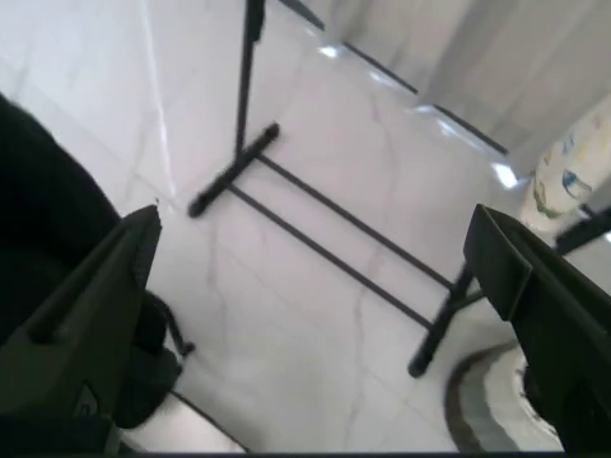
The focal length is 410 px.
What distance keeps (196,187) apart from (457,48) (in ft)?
2.99

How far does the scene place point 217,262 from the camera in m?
1.08

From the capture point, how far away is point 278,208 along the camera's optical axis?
1.19 m

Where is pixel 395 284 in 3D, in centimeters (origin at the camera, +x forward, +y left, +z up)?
(116.3, -24.7, -15.3)

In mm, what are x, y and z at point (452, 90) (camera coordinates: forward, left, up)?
(1434, -501, 475)

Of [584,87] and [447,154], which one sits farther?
[447,154]

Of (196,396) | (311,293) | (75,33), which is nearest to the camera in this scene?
(196,396)

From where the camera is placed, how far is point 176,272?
3.408 feet

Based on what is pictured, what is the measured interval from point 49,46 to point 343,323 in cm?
124.1

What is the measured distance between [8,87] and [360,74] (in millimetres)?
1140

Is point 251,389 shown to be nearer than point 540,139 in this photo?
Yes

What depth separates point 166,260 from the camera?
1.05 m

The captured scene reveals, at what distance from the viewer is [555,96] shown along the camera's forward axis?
1.26 meters

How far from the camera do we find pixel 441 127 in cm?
147.2

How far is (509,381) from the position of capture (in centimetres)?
67.0

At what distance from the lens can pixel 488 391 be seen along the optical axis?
749 millimetres

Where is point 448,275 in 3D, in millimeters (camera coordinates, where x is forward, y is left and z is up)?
(1212, -411, -133)

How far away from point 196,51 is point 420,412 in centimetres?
129.6

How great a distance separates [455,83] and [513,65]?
0.19 meters

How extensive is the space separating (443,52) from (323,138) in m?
0.46

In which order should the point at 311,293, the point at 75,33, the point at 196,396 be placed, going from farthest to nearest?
1. the point at 75,33
2. the point at 311,293
3. the point at 196,396

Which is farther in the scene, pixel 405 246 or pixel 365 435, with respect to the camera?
pixel 405 246

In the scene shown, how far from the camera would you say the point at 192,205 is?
110.6 centimetres
